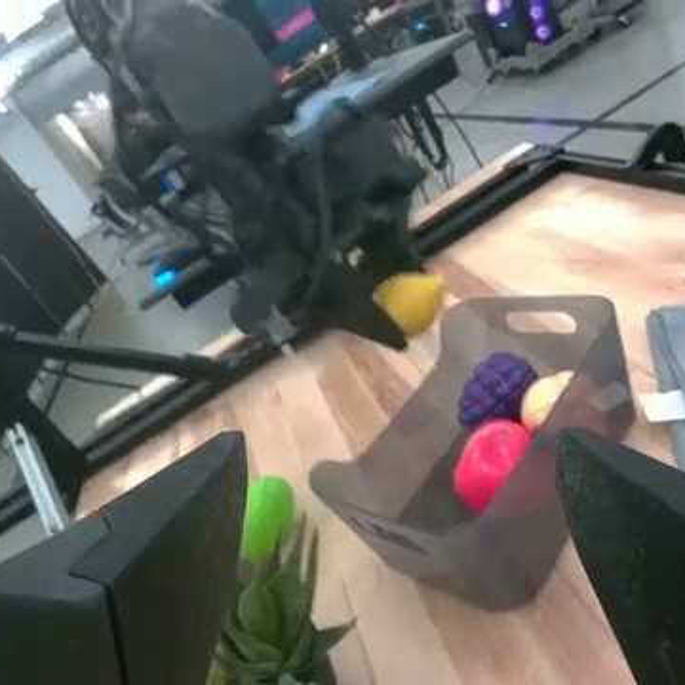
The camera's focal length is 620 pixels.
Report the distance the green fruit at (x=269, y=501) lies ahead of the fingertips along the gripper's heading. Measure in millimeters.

306 millimeters.

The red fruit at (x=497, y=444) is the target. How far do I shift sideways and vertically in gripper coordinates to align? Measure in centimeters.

8.2 centimeters right; 13.3 centimeters down.

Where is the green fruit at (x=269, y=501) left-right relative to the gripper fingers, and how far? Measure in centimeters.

6.9 centimeters left.

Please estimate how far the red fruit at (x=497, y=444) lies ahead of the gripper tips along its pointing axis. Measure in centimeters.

23.4 centimeters.

